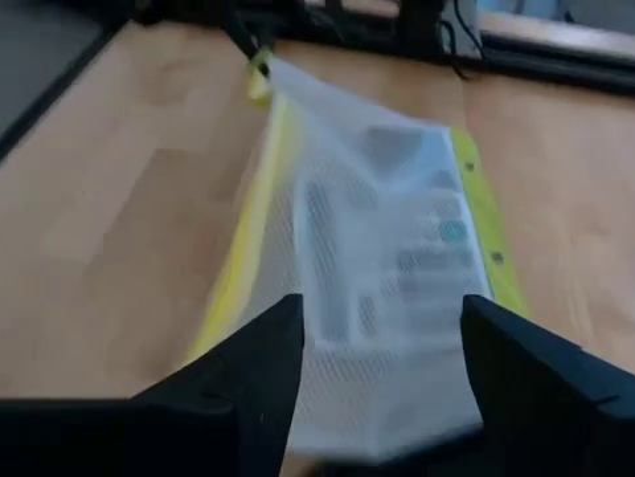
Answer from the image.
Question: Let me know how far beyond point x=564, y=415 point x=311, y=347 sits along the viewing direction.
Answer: 21 cm

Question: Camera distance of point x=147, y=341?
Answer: 29 cm

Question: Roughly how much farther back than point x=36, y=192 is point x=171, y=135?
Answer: 6 cm

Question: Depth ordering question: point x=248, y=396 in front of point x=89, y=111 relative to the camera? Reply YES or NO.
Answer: YES

